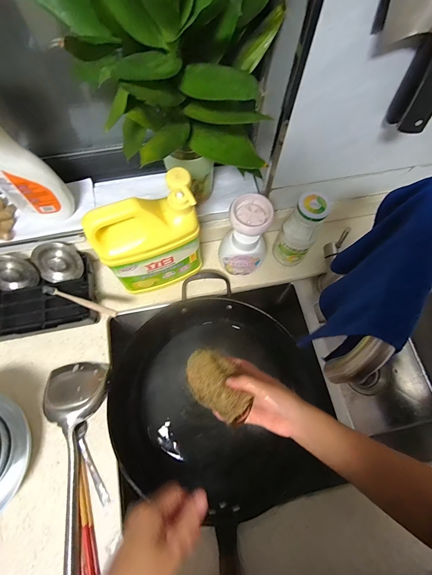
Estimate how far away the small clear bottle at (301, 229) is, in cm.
49.8
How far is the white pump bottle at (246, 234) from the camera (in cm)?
48.7
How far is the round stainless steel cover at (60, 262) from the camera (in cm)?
51.2
